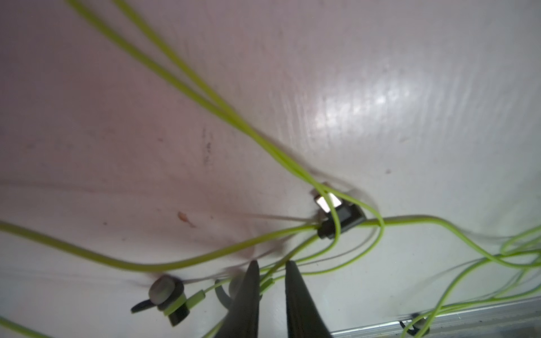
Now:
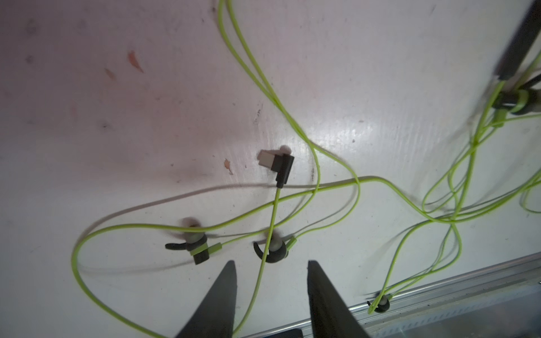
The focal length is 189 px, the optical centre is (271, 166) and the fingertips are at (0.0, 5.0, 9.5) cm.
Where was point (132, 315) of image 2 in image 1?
out of view
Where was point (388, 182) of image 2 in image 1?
[446, 223]
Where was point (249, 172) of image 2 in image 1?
[219, 223]
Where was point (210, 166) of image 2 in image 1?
[157, 220]
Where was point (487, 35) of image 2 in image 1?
out of view
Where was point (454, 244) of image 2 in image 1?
[536, 274]
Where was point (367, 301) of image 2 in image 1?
[398, 320]
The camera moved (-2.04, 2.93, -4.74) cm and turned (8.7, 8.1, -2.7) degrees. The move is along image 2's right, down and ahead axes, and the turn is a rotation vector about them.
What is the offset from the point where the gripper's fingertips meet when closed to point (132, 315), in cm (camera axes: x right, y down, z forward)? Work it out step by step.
Same point in image 1: out of view, so can't triangulate
Depth ≈ 17.7 cm
Right of the camera ≈ -13.1 cm
Down from the camera ≈ 13.2 cm
From the fingertips = (right, down, depth) − fingertips = (-13.1, 13.2, 17.7) − (0.0, 5.0, 9.5) = (-13.1, 8.2, 8.2) cm
Would closing now pinch that exact spot? no
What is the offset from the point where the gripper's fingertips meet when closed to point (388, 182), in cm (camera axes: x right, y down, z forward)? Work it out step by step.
Same point in image 1: (446, 223)
Lens distortion: small
Corrected for the turn = (446, 223) rotated by (-8.7, -8.1, 2.7) degrees = (407, 255)
Parallax in y = 255 − 182 = 73 px
Pixels from centre = 255 − 166 = 89 px
Depth = (focal length × move down − pixels from centre × move ahead) / parallax = (189 × 2.93 − 89 × (-4.74)) / 73 = (553.77 − (-421.86)) / 73 = 975.63 / 73 = 13.4 cm
Right of the camera = (x − centre x) × depth / focal length = (388 − 271) × 13.4 / 189 = 8.3 cm
Down from the camera = (y − centre y) × depth / focal length = (182 − 166) × 13.4 / 189 = 1.1 cm
From the fingertips = (right, down, depth) − fingertips = (8.3, 1.1, 13.4) − (0.0, 5.0, 9.5) = (8.3, -3.9, 3.9) cm
Would closing now pinch that exact spot? no
